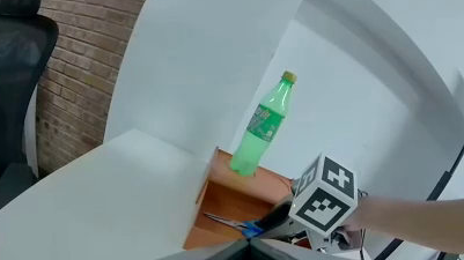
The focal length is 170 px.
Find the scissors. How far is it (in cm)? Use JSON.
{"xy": [248, 229], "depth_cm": 32.1}
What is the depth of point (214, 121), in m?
0.488
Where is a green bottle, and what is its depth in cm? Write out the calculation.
Position in the image: (269, 116)
Endpoints: (252, 117), (277, 129)
Apparent span = √((277 − 252)² + (129 − 117)²) = 28 px
Physical span ≈ 5.6 cm
Depth = focal length × physical span / apparent span = 170 × 5.6 / 28 = 34.0 cm
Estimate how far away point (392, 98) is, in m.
0.626
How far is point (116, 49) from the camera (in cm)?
55.7
